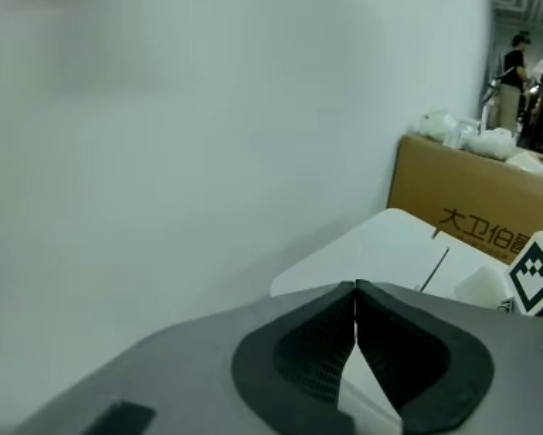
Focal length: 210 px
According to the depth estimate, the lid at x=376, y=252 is 15.2 inches from the camera.
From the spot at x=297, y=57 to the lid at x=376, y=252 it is 15.6 inches.
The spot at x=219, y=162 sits 13.4 inches from the camera.
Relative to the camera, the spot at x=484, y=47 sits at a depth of 43.8 inches.
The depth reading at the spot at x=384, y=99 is 19.6 inches.
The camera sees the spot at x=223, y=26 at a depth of 9.2 inches.
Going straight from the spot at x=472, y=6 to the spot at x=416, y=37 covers 49.4 inches.
